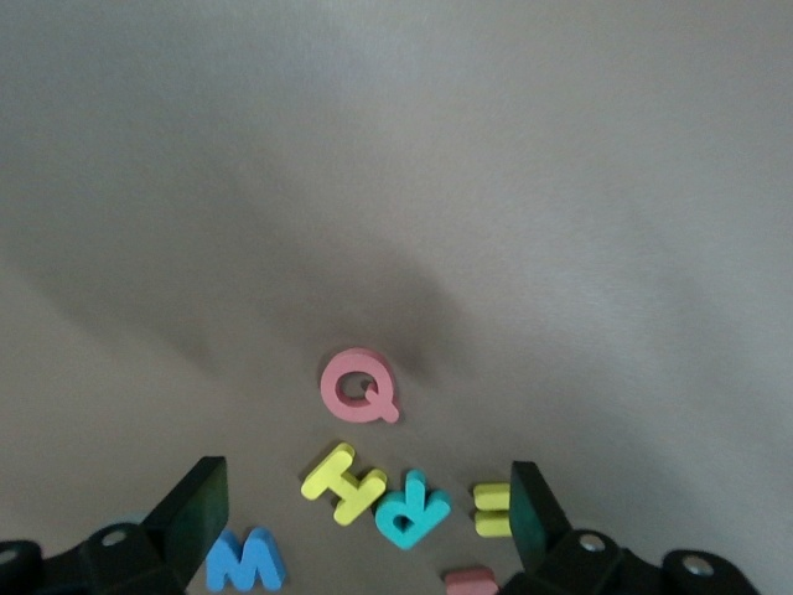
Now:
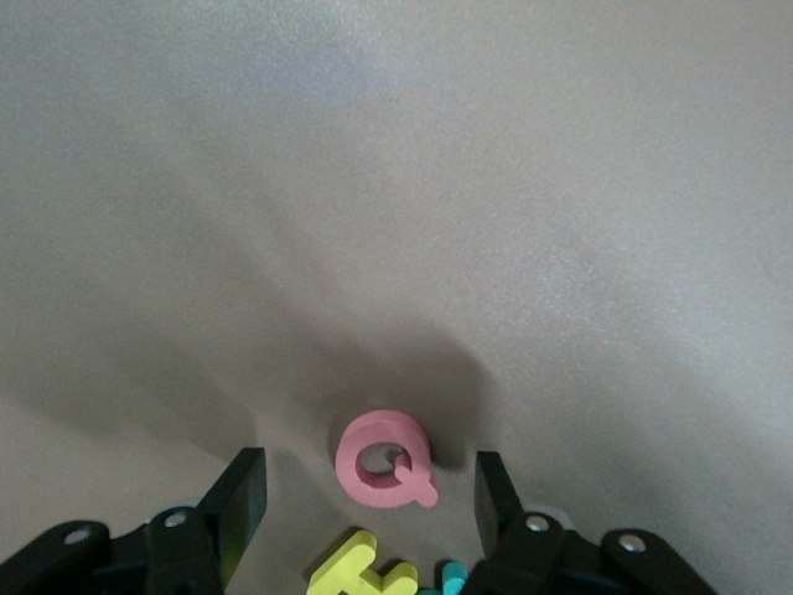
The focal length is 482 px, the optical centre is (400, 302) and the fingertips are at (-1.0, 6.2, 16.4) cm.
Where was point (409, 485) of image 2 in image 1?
[376, 405]
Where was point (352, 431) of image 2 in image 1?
[332, 364]
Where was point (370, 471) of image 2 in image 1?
[347, 394]
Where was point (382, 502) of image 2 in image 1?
[356, 418]
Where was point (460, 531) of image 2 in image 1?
[419, 444]
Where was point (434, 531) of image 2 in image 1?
[397, 442]
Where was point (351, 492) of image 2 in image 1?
[332, 410]
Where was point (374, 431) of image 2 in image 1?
[349, 364]
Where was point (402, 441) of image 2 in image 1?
[370, 371]
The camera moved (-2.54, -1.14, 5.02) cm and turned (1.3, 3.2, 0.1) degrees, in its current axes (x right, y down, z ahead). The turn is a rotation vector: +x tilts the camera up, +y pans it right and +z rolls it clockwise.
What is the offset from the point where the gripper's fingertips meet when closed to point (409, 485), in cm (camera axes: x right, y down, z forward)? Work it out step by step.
Same point in image 1: (376, 405)
Lens distortion: small
Without the rotation = (376, 405) rotated by (-1.3, -3.2, -0.1) degrees = (349, 417)
Shift in y = 417 - 485 = -68 px
Pixels from centre = 417 - 302 = 115 px
Depth = (focal length · move down - pixels from centre · move ahead) / shift = (482 · (-1.14) - 115 · 5.02) / (-68) = (-549.48 - 577.3) / (-68) = -1126.78 / (-68) = 16.6 cm
Right of the camera = (x - centre x) · depth / focal length = (409 - 400) · 16.6 / 482 = 0.3 cm
Down from the camera = (y - centre y) · depth / focal length = (485 - 302) · 16.6 / 482 = 6.3 cm
From the fingertips = (right, down, depth) - fingertips = (0.3, 6.3, 16.6) - (-1.0, 6.2, 16.4) = (1.3, 0.1, 0.2) cm
Between the fingers? yes
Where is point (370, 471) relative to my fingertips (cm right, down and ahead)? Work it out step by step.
Same point in image 1: (347, 394)
Lens distortion: small
Without the rotation = (347, 394) rotated by (-1.3, -3.2, -0.1) degrees = (319, 406)
Shift in y = 406 - 471 = -65 px
Pixels from centre = 406 - 302 = 104 px
Depth = (focal length · move down - pixels from centre · move ahead) / shift = (482 · (-1.14) - 104 · 5.02) / (-65) = (-549.48 - 522.08) / (-65) = -1071.56 / (-65) = 16.5 cm
Right of the camera = (x - centre x) · depth / focal length = (370 - 400) · 16.5 / 482 = -1.0 cm
Down from the camera = (y - centre y) · depth / focal length = (471 - 302) · 16.5 / 482 = 5.8 cm
From the fingertips = (right, down, depth) - fingertips = (-1.0, 5.8, 16.5) - (-1.0, 6.2, 16.4) = (0.0, -0.4, 0.1) cm
Between the fingers? yes
